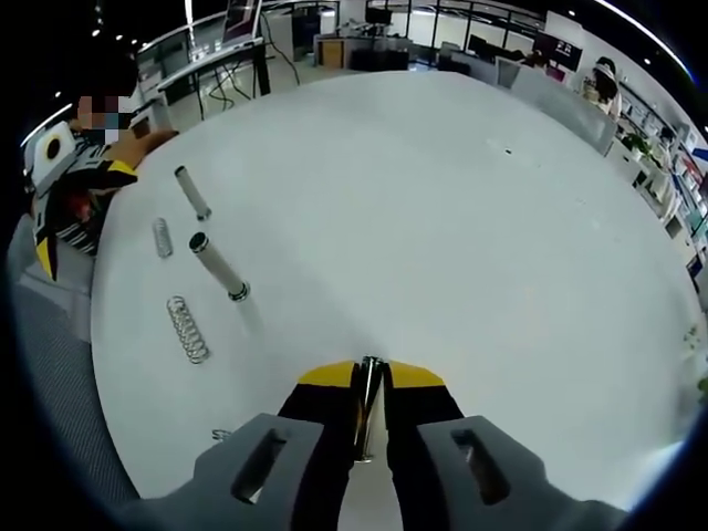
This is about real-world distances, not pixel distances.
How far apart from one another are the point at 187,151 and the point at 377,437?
0.46 meters

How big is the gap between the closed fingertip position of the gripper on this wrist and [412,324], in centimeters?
3.6

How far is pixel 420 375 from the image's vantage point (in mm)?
89

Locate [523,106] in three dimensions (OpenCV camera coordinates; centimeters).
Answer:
(53.0, -51.1, 50.6)

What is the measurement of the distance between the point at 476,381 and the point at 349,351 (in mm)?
78

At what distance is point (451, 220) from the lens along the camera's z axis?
0.18 m

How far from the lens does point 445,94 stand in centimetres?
42.0

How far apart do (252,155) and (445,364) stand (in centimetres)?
29.4

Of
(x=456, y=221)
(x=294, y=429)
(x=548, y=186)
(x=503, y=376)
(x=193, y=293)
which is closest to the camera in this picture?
(x=294, y=429)

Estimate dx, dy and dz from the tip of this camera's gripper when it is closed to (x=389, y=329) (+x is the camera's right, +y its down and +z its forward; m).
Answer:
(0.012, -0.022, 0.008)

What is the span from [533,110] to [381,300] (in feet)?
2.89

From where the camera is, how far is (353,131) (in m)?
0.28

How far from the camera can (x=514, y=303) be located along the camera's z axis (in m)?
0.14

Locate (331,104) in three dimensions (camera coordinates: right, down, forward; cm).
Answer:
(-5.6, -27.7, 34.4)

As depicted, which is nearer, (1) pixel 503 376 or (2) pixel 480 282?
(1) pixel 503 376

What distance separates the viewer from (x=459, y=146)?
0.26 meters

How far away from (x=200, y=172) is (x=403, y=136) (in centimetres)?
26.9

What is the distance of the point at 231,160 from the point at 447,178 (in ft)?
0.84

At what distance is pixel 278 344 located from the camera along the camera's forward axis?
12.6 centimetres

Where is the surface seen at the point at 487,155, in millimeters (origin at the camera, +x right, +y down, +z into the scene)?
(165, -141, 257)

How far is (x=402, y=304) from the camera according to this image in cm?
14.2

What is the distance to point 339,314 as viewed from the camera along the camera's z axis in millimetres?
138

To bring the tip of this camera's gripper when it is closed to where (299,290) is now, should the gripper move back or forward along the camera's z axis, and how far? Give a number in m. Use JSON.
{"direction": "forward", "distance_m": 0.021}

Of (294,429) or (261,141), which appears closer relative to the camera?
(294,429)

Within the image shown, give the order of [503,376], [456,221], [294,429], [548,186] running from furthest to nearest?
1. [548,186]
2. [456,221]
3. [503,376]
4. [294,429]

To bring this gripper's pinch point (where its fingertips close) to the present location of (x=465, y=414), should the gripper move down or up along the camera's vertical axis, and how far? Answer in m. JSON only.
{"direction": "down", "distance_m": 0.024}
